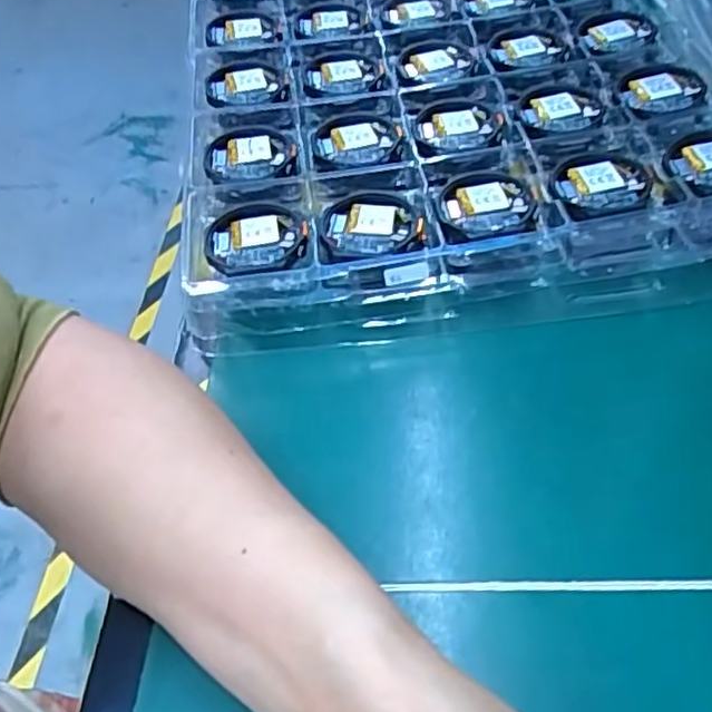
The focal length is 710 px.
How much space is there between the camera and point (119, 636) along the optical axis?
0.251 m

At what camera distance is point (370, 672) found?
178 mm

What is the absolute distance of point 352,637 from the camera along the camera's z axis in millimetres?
185

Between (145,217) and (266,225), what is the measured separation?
144.1cm

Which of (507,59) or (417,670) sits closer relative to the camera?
(417,670)

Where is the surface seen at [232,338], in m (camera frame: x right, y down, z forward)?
(-0.057, -0.008, 0.332)

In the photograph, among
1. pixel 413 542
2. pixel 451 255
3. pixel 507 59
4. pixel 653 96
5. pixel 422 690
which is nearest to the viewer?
pixel 422 690

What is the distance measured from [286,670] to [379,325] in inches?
6.53

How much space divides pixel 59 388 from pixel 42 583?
96.7 cm

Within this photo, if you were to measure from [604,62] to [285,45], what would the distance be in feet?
0.660

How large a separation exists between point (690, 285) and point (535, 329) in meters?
0.076

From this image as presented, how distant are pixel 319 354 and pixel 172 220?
4.697 ft

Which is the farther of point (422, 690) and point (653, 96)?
point (653, 96)

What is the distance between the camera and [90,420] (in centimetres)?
24.7

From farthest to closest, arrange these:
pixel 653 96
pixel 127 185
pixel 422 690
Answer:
1. pixel 127 185
2. pixel 653 96
3. pixel 422 690

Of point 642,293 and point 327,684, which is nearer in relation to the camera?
point 327,684

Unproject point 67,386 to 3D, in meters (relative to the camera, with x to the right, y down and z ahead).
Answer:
(-0.100, 0.010, 0.253)

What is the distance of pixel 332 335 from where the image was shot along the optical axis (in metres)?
0.331

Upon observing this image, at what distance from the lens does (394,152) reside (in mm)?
384

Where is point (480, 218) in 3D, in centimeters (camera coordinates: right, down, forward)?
(6.0, -6.6, 33.9)

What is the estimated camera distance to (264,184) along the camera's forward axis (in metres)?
0.372

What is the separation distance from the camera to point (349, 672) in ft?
0.591

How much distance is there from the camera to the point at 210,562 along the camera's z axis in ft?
0.714
